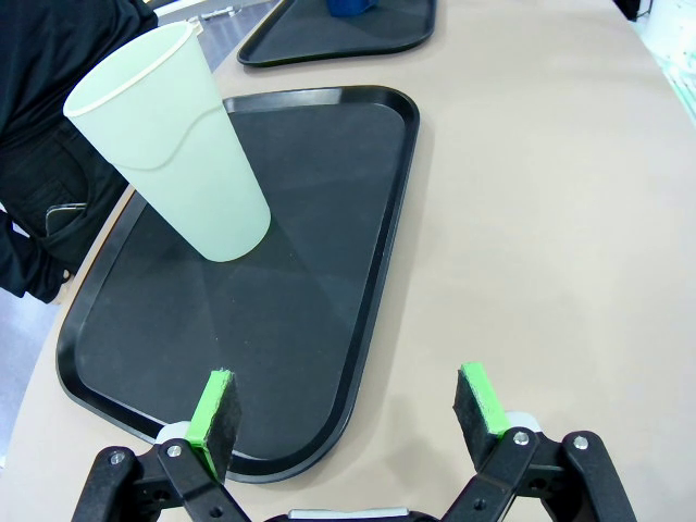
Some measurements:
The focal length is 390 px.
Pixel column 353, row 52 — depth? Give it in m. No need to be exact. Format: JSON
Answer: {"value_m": 0.41}
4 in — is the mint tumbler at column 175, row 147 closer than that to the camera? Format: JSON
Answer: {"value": false}
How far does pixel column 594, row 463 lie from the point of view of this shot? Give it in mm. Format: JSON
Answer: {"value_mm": 75}
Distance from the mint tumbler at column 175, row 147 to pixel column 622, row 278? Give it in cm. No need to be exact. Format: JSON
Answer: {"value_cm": 28}
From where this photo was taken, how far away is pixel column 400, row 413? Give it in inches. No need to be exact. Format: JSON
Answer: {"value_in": 8}
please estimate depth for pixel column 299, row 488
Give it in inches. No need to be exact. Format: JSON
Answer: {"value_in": 7}
